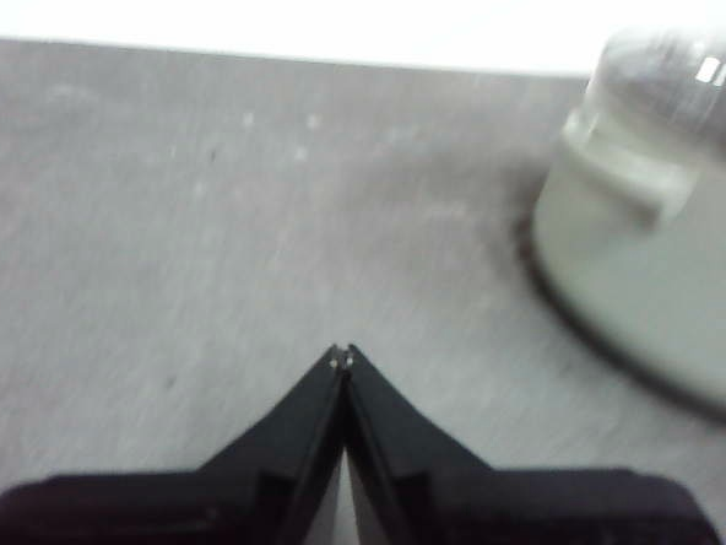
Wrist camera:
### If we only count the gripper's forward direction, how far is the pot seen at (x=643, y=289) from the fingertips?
14.7 cm

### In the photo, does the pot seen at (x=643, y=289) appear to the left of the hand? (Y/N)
N

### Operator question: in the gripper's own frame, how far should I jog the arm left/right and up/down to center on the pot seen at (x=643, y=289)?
right: 15.4 cm / down: 4.7 cm

